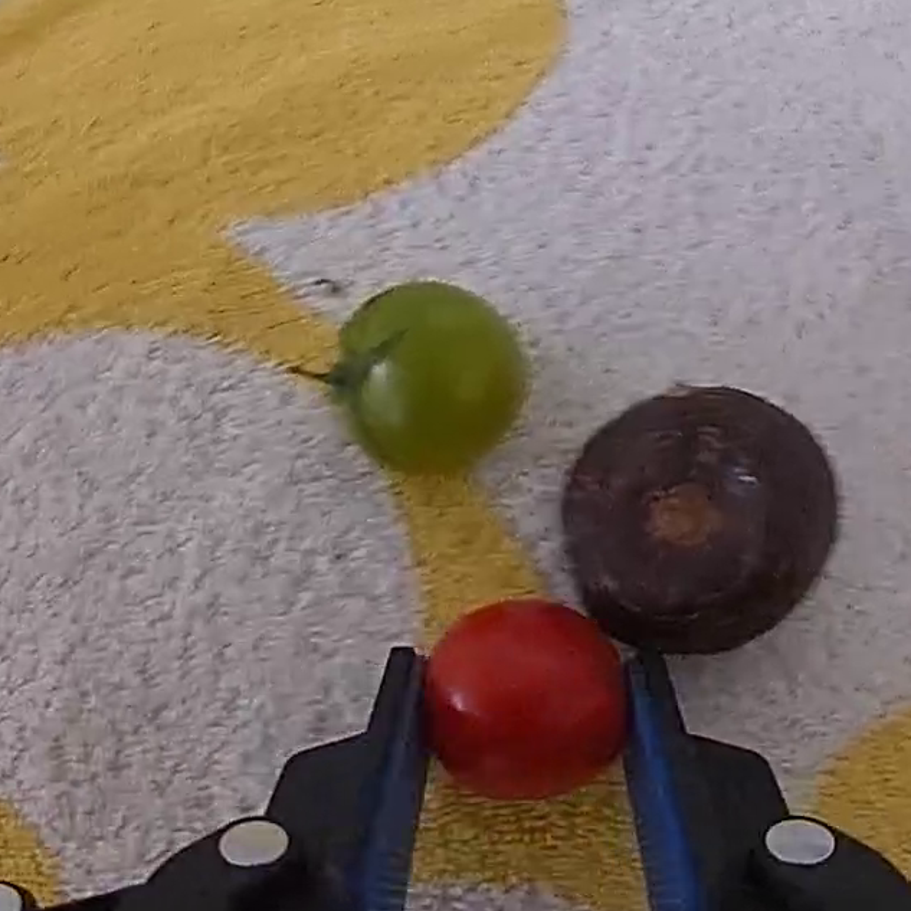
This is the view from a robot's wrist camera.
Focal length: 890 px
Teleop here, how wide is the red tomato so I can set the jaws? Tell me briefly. Something like 0.026 meters.
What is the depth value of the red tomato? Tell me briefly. Approximately 0.107 meters.
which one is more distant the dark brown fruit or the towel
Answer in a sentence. The towel is more distant.
